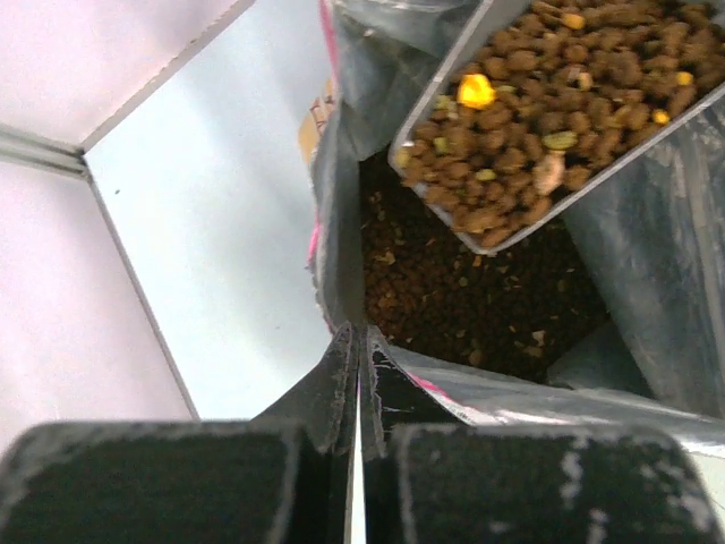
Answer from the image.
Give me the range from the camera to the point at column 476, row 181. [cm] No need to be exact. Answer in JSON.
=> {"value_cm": 16}
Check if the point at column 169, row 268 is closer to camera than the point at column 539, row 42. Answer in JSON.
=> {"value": false}
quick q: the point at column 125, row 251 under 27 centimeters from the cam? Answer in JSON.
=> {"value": false}
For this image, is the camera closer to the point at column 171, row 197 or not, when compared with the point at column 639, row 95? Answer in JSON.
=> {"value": false}
